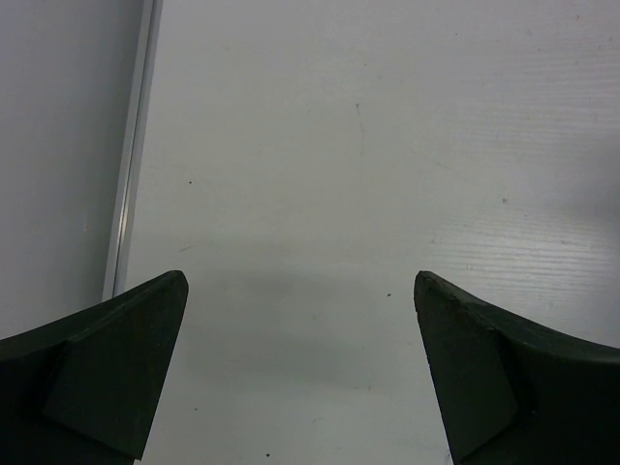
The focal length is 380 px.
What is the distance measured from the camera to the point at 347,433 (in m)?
0.26

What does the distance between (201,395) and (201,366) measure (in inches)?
0.85

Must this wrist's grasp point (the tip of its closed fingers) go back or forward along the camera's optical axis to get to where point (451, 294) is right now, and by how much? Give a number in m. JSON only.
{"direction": "back", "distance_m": 0.036}

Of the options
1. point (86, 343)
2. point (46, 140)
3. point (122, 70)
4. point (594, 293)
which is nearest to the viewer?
point (86, 343)

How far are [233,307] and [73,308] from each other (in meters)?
0.21

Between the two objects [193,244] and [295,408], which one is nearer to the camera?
[295,408]

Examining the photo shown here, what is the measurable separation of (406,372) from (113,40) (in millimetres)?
408

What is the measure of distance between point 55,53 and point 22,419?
390 millimetres

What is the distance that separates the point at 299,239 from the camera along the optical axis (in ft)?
0.92

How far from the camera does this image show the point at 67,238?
37.3 centimetres

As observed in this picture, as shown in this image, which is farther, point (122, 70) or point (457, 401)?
point (122, 70)

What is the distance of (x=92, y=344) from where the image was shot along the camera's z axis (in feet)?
0.29

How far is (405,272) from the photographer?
10.33 inches

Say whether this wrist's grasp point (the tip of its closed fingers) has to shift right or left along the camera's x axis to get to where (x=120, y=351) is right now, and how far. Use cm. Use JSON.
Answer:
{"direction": "left", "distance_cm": 4.6}

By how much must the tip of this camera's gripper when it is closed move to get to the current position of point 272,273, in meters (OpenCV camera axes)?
(-0.024, 0.010, 0.133)

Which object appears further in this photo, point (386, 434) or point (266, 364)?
point (266, 364)

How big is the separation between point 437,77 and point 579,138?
0.10 metres

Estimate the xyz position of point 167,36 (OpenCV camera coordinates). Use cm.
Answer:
(-12.6, -17.4, 32.4)

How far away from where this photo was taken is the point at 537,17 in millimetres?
260

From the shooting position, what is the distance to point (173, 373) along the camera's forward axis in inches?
11.49

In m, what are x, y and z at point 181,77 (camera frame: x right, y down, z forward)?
(-0.110, -0.135, 0.317)

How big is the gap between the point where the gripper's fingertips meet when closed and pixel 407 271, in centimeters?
13.4

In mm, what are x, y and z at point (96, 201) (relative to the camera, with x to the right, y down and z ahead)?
(-222, -38, 385)

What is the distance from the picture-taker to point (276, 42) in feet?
0.99

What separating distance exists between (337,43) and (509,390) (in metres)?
0.28

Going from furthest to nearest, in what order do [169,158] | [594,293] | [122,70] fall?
[122,70]
[169,158]
[594,293]

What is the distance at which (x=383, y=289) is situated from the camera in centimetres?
26.5
